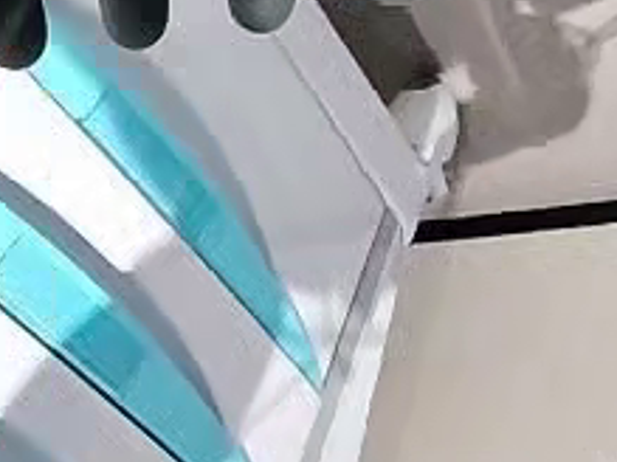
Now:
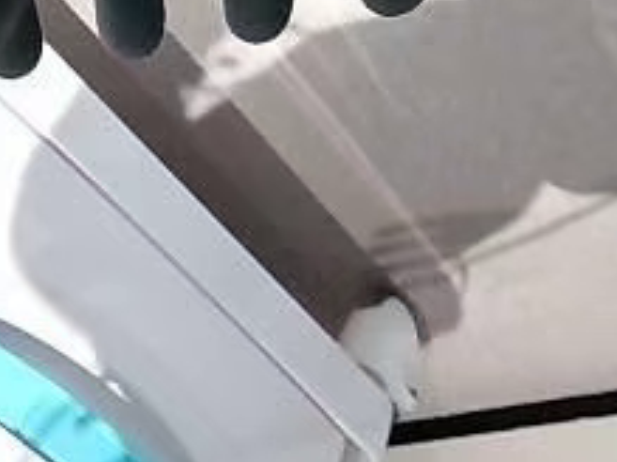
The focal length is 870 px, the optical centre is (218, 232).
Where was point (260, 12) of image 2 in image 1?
on the gripper
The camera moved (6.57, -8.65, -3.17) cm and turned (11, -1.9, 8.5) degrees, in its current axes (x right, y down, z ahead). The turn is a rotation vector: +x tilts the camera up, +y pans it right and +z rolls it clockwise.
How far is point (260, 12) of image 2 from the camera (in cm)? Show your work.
Same point in image 1: it moves with the camera, so can't triangulate
Depth by eye ≈ 19.3 cm
